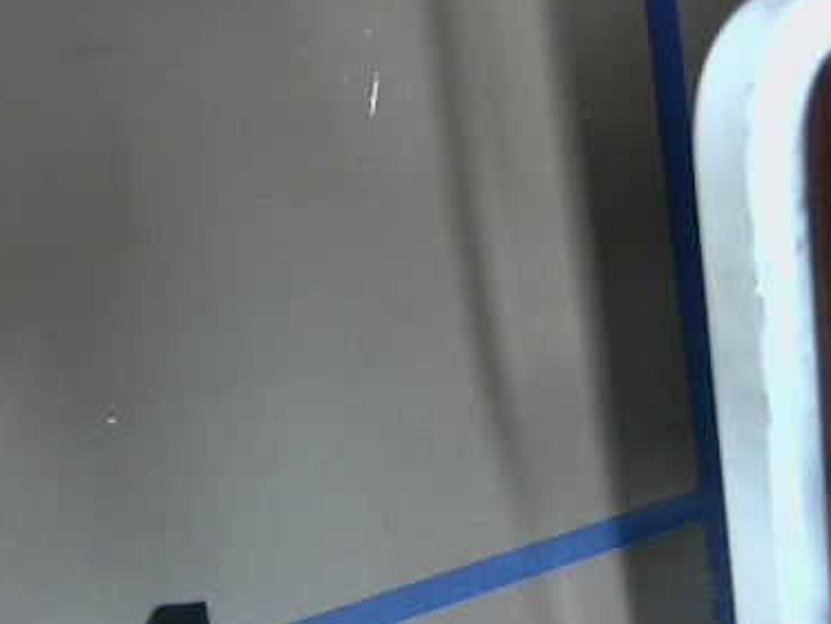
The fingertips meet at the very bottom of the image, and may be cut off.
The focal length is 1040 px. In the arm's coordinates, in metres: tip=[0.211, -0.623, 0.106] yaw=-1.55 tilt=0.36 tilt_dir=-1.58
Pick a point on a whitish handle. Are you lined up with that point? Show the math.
Whitish handle: pixel (760, 354)
Spot straight below the gripper: (333, 424)
Gap right in the picture ≈ 0.016 m
Gap up in the picture ≈ 0.048 m
Picture right, in the arm's axes = (cos(yaw), sin(yaw)) = (cos(-1.55), sin(-1.55)) = (0.021, -1.000)
Picture up, in the arm's axes = (-sin(yaw), cos(yaw)) = (1.000, 0.021)
Move = gap right · picture right + gap up · picture up = 0.016 · (0.021, -1.000) + 0.048 · (1.000, 0.021) = (0.048, -0.015) m
New position = tip + move = (0.211, -0.623) + (0.048, -0.015) = (0.259, -0.638) m
Length of the move = √(0.048² + (-0.015)²) = 0.050 m
Lined up (within 0.02 m)? 0.050 ≥ 0.02, so no
